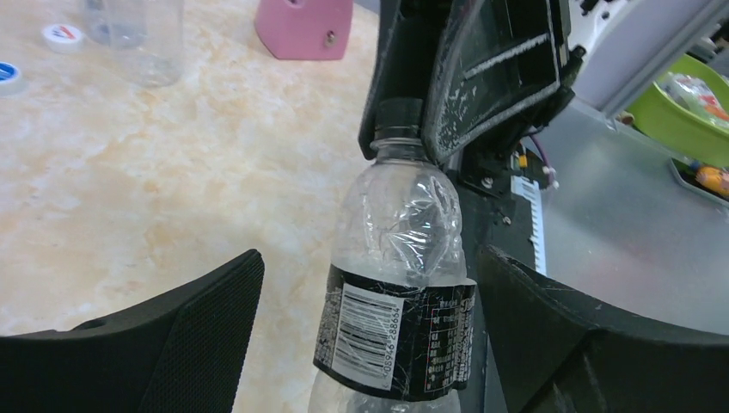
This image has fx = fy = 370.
If this photo were flipped horizontally, which side would the white cap @ (x=62, y=34) be on, left or right?
right
From the camera's view, would pushing the bottle @ (x=395, y=324) on its right side make it slide toward the white cap @ (x=62, y=34)?
yes
With a dark bar growing down from the image's top, would the bottle @ (x=395, y=324) stay uncovered longer than the white cap @ (x=62, y=34)?
yes
Of the statements the bottle @ (x=395, y=324) is nearer or the white cap @ (x=62, y=34) is nearer, regarding closeness to the lens, which one is an error?
the white cap is nearer
